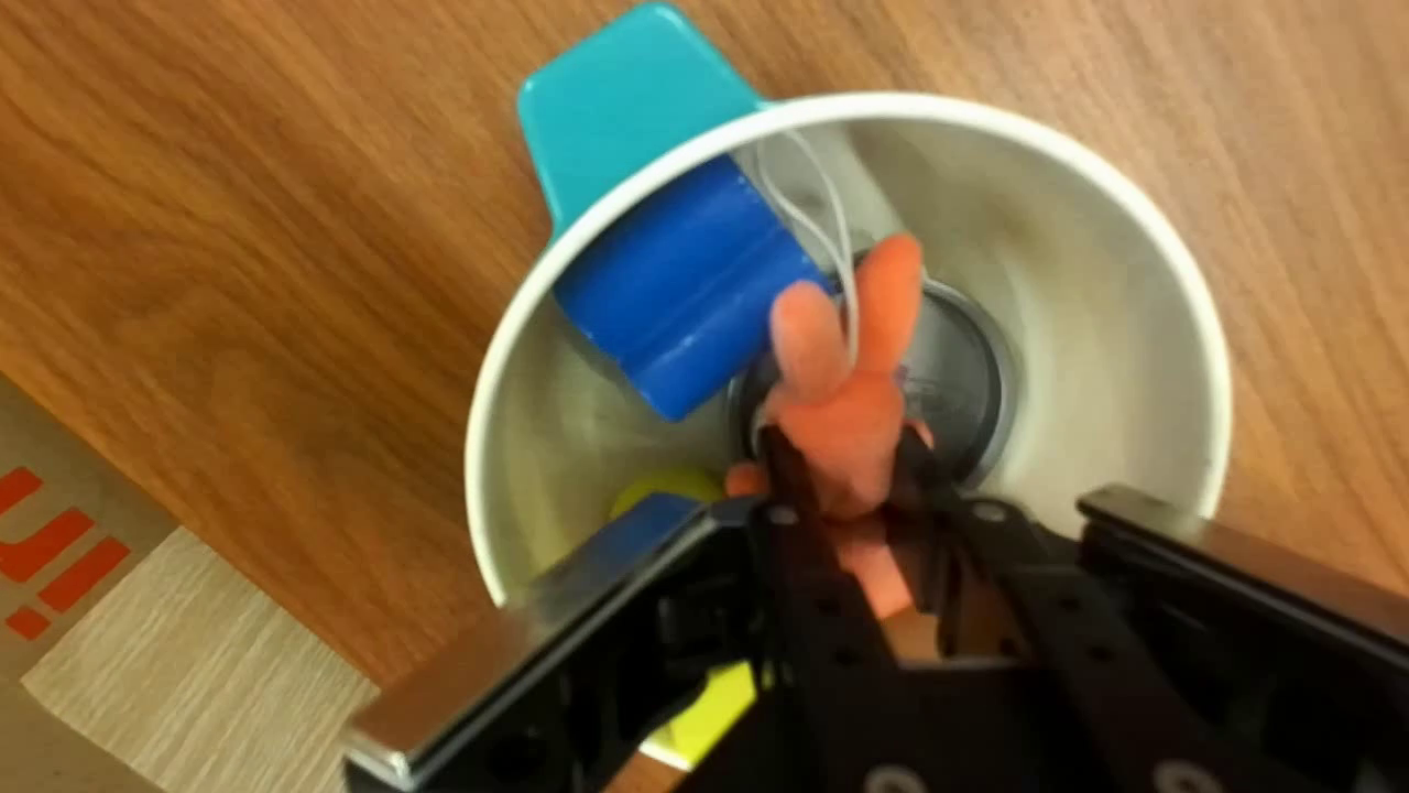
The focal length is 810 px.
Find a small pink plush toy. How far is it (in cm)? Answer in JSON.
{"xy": [833, 409], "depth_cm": 15.6}
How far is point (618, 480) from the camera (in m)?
0.189
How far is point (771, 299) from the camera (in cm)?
15.1
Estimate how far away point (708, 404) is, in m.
0.190
